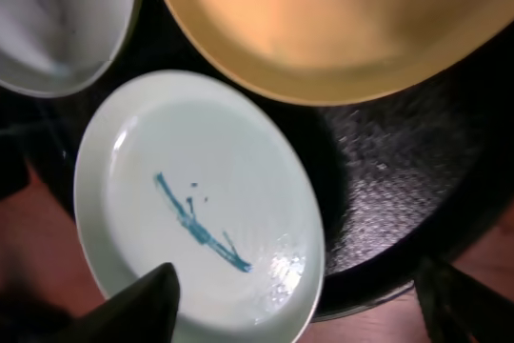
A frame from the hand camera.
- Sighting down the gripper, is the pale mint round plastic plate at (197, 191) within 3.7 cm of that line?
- no
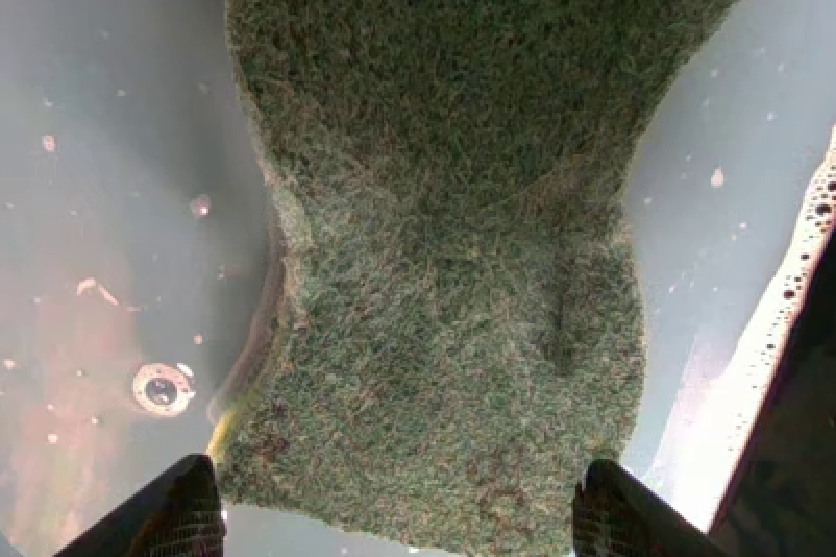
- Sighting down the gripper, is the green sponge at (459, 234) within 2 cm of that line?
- no
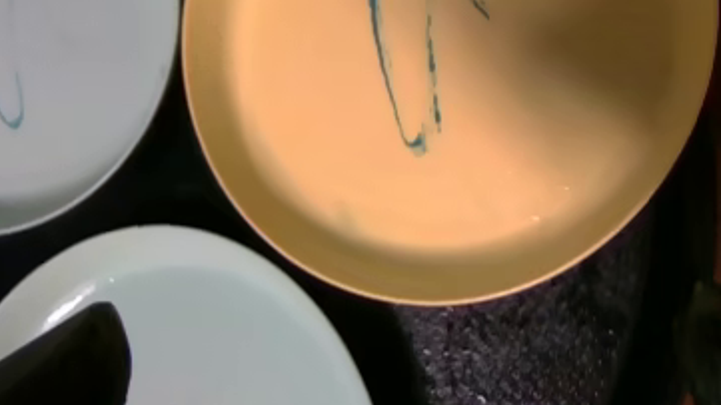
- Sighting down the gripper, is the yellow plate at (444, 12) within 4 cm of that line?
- yes
